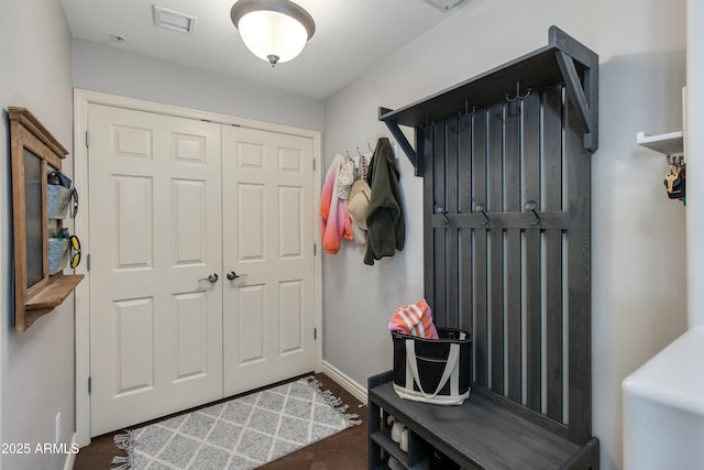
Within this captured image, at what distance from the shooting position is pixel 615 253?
1174 millimetres

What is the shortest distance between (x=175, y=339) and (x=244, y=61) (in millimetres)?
1937

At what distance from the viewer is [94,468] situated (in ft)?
5.87

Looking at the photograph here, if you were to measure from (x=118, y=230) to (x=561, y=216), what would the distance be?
7.90ft

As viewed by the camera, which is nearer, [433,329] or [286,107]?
[433,329]

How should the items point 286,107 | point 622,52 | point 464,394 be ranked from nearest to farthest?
point 622,52
point 464,394
point 286,107

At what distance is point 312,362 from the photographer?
114 inches

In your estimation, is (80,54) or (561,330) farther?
(80,54)

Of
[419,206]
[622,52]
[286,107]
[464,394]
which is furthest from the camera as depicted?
[286,107]

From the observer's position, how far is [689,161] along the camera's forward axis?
0.81 meters

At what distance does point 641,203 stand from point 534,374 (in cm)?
75

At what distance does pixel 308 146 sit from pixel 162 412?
2.21 metres

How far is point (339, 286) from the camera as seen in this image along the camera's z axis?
2.72m

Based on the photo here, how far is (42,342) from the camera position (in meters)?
1.35

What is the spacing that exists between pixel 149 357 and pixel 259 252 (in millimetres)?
992

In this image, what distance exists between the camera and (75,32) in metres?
1.92

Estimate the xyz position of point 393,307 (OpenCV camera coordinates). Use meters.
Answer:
(0.27, 0.47, 2.17)

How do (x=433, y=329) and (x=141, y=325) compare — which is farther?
(x=141, y=325)

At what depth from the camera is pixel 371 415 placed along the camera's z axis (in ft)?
5.36

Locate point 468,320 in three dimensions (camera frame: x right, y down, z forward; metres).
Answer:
(0.57, 0.42, 1.64)

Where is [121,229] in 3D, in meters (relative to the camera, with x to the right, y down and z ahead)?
(-1.45, -0.03, 2.12)

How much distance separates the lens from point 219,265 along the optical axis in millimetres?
2453

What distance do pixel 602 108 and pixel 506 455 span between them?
126 centimetres
